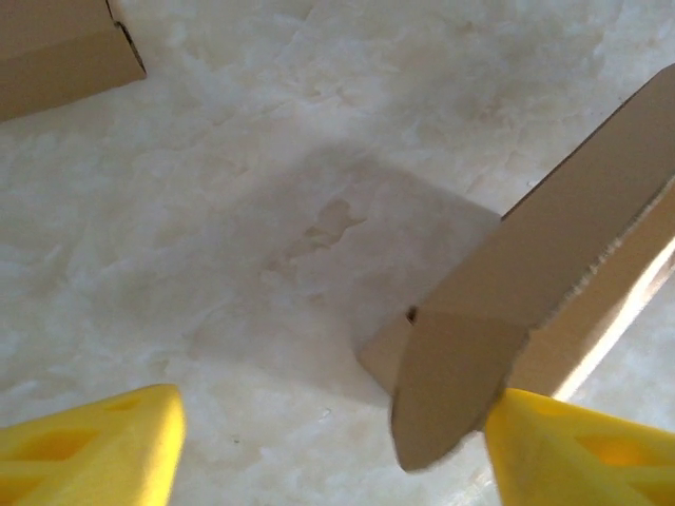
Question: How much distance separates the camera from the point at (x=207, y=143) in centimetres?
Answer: The camera depth at the point at (x=207, y=143) is 30.9 centimetres.

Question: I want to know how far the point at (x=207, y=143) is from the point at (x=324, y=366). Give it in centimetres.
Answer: The point at (x=207, y=143) and the point at (x=324, y=366) are 18.3 centimetres apart.

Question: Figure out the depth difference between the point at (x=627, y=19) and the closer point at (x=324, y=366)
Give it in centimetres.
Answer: Along the depth axis, the point at (x=627, y=19) lies beyond the point at (x=324, y=366) by 10.2 centimetres.

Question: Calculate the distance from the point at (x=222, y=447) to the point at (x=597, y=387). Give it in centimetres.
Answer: Between the point at (x=222, y=447) and the point at (x=597, y=387), the distance is 24.9 centimetres.

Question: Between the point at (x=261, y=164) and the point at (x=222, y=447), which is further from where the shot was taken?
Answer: From the camera's viewpoint, the farther of the point at (x=222, y=447) and the point at (x=261, y=164) is the point at (x=261, y=164).

